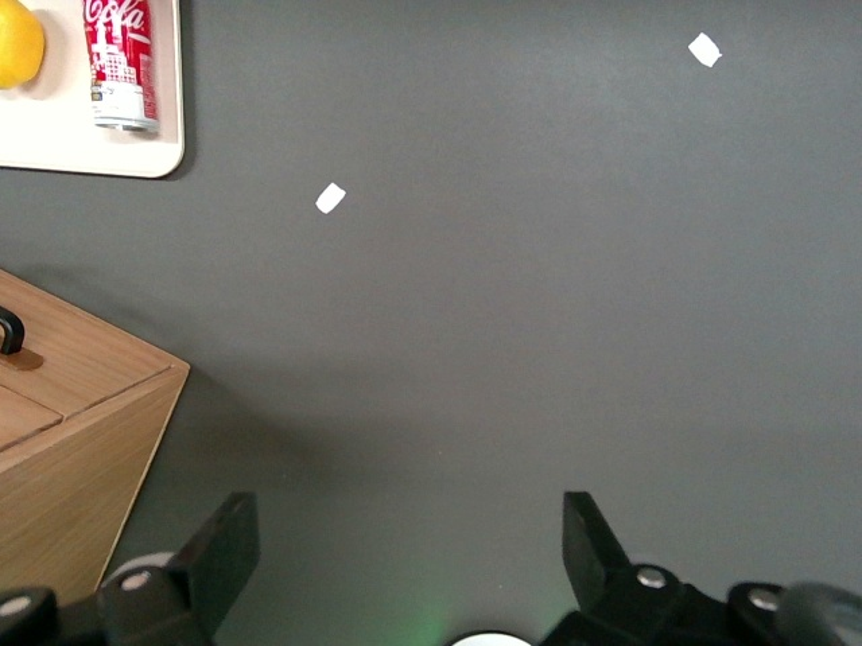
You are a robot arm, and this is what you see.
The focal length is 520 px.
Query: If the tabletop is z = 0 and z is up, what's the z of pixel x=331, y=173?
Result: It's 0.0 inches up.
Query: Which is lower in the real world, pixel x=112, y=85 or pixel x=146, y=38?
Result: Pixel x=146, y=38 is lower.
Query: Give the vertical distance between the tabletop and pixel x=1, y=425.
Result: Its height is 8.1 inches.
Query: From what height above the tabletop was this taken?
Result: It's 20.6 inches up.
